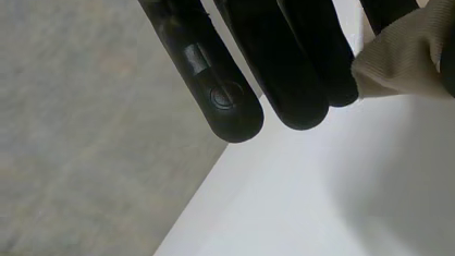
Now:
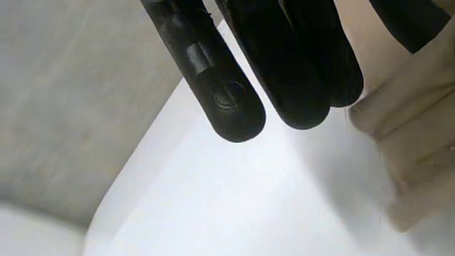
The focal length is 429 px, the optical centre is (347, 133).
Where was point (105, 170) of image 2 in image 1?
[143, 245]
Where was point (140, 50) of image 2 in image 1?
[185, 120]
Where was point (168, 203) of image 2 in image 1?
out of view
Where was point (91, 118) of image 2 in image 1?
[133, 190]
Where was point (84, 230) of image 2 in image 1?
out of view
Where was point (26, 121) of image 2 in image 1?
[68, 194]
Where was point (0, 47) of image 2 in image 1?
[49, 120]
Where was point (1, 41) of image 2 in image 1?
[51, 115]
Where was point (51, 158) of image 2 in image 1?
[90, 232]
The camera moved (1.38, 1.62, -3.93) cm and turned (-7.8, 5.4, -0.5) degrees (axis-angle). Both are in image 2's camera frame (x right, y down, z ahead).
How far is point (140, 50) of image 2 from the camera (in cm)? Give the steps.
Same point in image 1: (185, 120)
Lens distortion: small
Corrected for the turn = (185, 120) rotated by (7.8, -5.4, 0.5) degrees = (135, 57)
Disparity in y = 57 - 50 = 7 px, too small to triangulate
Estimated depth ≈ 50.9 cm
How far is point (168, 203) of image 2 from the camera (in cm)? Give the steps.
Same point in image 1: out of view, so can't triangulate
Estimated depth ≈ 34.0 cm
